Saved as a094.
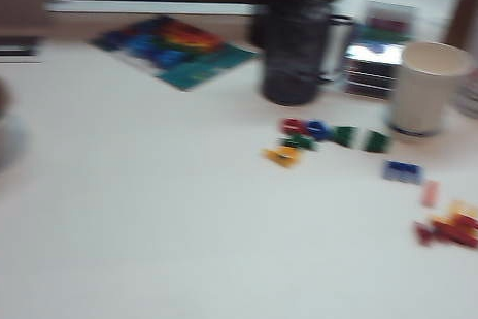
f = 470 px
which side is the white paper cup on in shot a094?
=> right
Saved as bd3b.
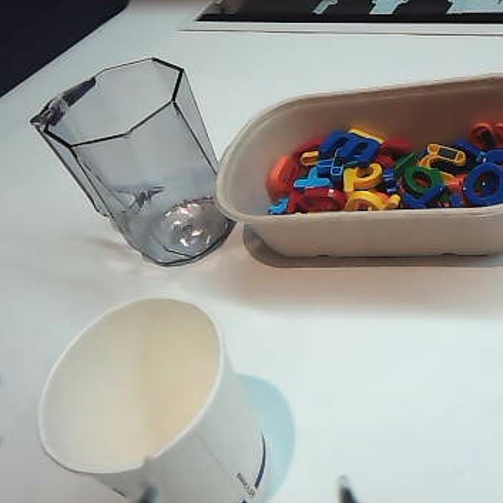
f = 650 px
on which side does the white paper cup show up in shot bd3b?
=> left
